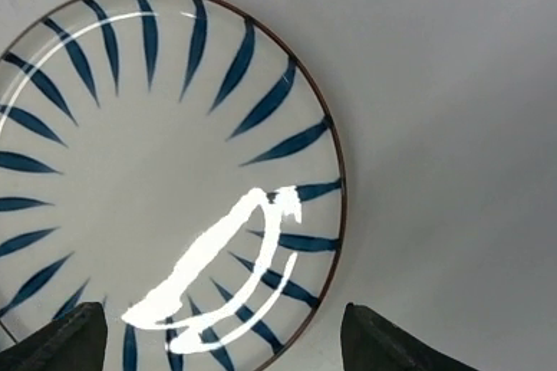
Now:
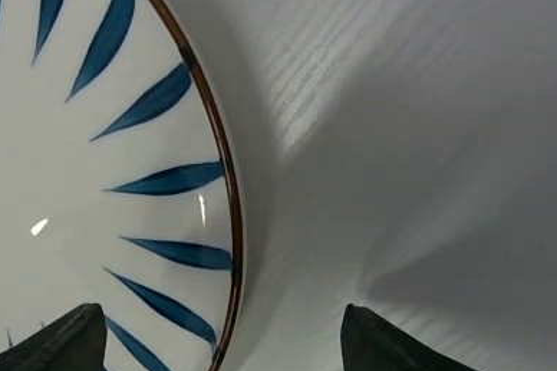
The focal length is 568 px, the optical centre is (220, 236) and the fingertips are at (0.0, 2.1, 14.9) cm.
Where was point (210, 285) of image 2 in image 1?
[313, 264]
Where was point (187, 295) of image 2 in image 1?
[293, 272]
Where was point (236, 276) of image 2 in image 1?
[337, 255]
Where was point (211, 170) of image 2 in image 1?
[329, 186]
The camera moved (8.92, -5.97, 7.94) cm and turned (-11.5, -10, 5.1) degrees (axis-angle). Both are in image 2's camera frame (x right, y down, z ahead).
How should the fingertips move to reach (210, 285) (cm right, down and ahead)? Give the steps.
Match in image 1: (313, 264)
Lens distortion: small
Without the rotation = (313, 264) rotated by (11.5, 10, -5.1) degrees = (418, 134)
Shift in x = 418 − 210 = 208 px
Pixels from centre = 418 − 220 = 198 px
Depth = (focal length × move right − pixels from centre × move ahead) ÷ shift = (568 × 8.92 − 198 × 7.94) ÷ 208 = (5066.56 − 1572.12) ÷ 208 = 3494.44 ÷ 208 = 16.8 cm
Right of the camera = (x − centre x) × depth ÷ focal length = (210 − 220) × 16.8 ÷ 568 = -0.3 cm
Down from the camera = (y − centre y) × depth ÷ focal length = (285 − 236) × 16.8 ÷ 568 = 1.4 cm
Offset = (right, down, depth) − fingertips = (-0.3, 1.4, 16.8) − (0.0, 2.1, 14.9) = (-0.3, -0.7, 1.9) cm
Would closing now pinch that exact spot? no
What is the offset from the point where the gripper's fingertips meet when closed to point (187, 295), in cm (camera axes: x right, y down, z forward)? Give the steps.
Match in image 1: (293, 272)
Lens distortion: small
Without the rotation = (293, 272) rotated by (11.5, 10, -5.1) degrees = (396, 145)
Shift in x = 396 − 187 = 209 px
Pixels from centre = 396 − 220 = 176 px
Depth = (focal length × move right − pixels from centre × move ahead) ÷ shift = (568 × 8.92 − 176 × 7.94) ÷ 209 = (5066.56 − 1397.44) ÷ 209 = 3669.12 ÷ 209 = 17.6 cm
Right of the camera = (x − centre x) × depth ÷ focal length = (187 − 220) × 17.6 ÷ 568 = -1.0 cm
Down from the camera = (y − centre y) × depth ÷ focal length = (295 − 236) × 17.6 ÷ 568 = 1.8 cm
Offset = (right, down, depth) − fingertips = (-1.0, 1.8, 17.6) − (0.0, 2.1, 14.9) = (-1.0, -0.3, 2.7) cm
Would closing now pinch that exact spot? no
